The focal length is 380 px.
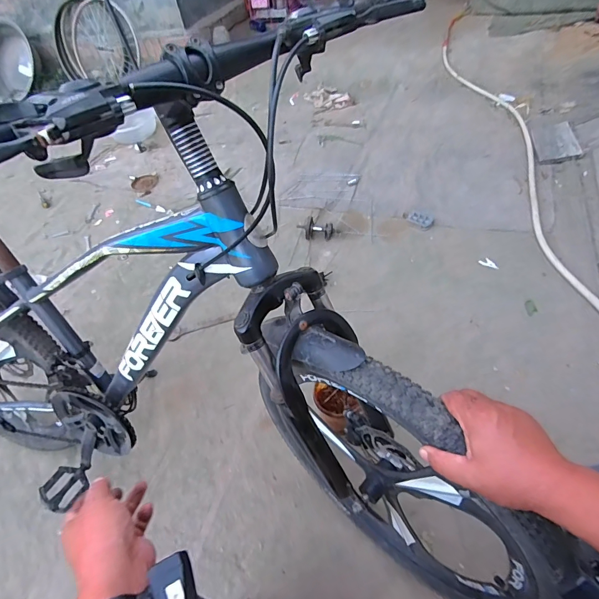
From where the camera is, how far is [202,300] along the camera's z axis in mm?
1247

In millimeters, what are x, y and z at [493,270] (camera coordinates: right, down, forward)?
(645, -97, 1255)

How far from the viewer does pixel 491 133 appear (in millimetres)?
1905

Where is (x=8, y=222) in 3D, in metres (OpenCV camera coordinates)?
(-1.351, -0.359, 1.757)

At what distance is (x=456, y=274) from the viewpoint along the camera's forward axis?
4.136ft

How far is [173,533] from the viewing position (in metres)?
0.846

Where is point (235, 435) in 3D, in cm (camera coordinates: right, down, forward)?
(-16.8, 35.7, 99.2)

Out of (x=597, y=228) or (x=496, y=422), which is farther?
(x=597, y=228)

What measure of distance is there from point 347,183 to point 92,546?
5.139ft

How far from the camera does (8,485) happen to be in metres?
0.974

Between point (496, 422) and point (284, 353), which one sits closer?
point (496, 422)

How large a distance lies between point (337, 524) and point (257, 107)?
7.199 feet

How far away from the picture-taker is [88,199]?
181.6 centimetres

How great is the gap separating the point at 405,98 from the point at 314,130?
569mm

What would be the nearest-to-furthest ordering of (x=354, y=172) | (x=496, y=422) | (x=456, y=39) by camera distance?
(x=496, y=422), (x=354, y=172), (x=456, y=39)

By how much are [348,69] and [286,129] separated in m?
0.707

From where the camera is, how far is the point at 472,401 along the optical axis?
0.398 m

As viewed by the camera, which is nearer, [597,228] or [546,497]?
[546,497]

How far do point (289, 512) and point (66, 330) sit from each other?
1.983ft

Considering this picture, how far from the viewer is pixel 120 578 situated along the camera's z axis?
343 mm

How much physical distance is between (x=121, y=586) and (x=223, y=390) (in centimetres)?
73.9

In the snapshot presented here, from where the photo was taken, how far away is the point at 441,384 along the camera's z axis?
1020 millimetres

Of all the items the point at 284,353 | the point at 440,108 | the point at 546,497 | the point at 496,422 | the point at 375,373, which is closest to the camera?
the point at 546,497
